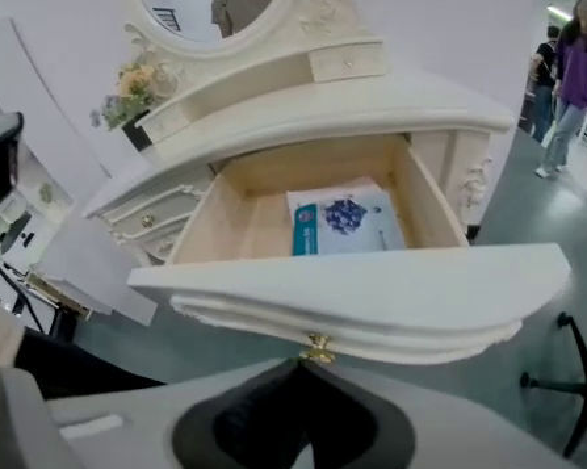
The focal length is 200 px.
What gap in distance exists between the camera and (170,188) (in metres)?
0.381

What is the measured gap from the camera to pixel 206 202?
1.024ft

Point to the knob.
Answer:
[317,348]

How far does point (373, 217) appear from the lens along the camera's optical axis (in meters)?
0.292

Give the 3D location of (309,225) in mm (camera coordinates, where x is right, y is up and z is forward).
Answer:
(25, 15, 319)

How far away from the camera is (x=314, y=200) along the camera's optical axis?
13.67 inches

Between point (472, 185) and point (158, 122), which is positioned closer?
point (472, 185)

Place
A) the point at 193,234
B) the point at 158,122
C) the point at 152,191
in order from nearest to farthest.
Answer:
the point at 193,234
the point at 152,191
the point at 158,122

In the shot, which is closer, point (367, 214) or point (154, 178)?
point (367, 214)

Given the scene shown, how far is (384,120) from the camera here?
0.739ft

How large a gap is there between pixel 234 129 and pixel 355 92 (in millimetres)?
243

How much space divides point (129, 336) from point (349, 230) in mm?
1623

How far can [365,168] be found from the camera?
34.1cm

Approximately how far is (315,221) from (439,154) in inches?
8.84

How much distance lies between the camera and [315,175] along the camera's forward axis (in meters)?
0.368

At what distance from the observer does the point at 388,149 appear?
303 millimetres

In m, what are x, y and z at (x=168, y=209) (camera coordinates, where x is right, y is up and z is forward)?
(-0.287, 0.063, 0.420)

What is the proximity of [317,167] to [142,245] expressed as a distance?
539 mm
